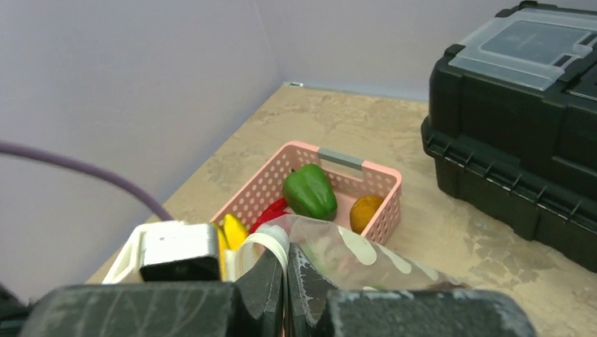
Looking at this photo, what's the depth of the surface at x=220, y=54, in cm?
around 75 cm

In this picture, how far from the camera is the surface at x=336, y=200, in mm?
around 527 mm

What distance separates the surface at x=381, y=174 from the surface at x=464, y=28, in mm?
around 296 mm

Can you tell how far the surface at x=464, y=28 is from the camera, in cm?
around 57 cm

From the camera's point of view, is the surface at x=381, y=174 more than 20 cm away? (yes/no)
yes

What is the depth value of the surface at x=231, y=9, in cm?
around 75 cm

